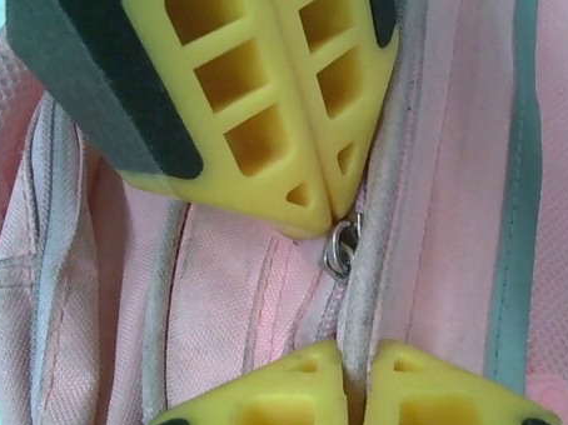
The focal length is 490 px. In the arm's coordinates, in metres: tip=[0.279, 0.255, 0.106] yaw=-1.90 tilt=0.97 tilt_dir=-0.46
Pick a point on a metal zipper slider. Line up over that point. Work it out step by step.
Metal zipper slider: pixel (344, 239)
Going straight down, the gripper lands at: (346, 371)
Offset right in the picture: about -0.002 m
Offset up in the picture: about 0.025 m
Picture right, in the arm's axes = (cos(yaw), sin(yaw)) = (cos(-1.90), sin(-1.90)) = (-0.323, -0.946)
Picture up, in the arm's axes = (-sin(yaw), cos(yaw)) = (0.946, -0.323)
Move = offset right * picture right + offset up * picture up = -0.002 * (-0.323, -0.946) + 0.025 * (0.946, -0.323) = (0.024, -0.006) m
Goal = tip + move = (0.279, 0.255) + (0.024, -0.006) = (0.303, 0.249) m
Length of the move = sqrt(0.024^2 + (-0.006)^2) = 0.025 m
Already lined up (within 0.02 m)? 0.025 >= 0.02, so no
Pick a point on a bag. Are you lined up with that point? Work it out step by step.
Bag: pixel (558, 143)
Going straight down, the gripper lands at: (346, 371)
Offset right in the picture: about 0.063 m
Offset up in the picture: about 0.064 m
Picture right, in the arm's axes = (cos(yaw), sin(yaw)) = (cos(-1.90), sin(-1.90)) = (-0.323, -0.946)
Picture up, in the arm's axes = (-sin(yaw), cos(yaw)) = (0.946, -0.323)
Move = offset right * picture right + offset up * picture up = 0.063 * (-0.323, -0.946) + 0.064 * (0.946, -0.323) = (0.040, -0.080) m
Goal = tip + move = (0.279, 0.255) + (0.040, -0.080) = (0.319, 0.175) m
Length of the move = sqrt(0.040^2 + (-0.080)^2) = 0.089 m
Lined up (within 0.02 m)? 0.089 >= 0.02, so no
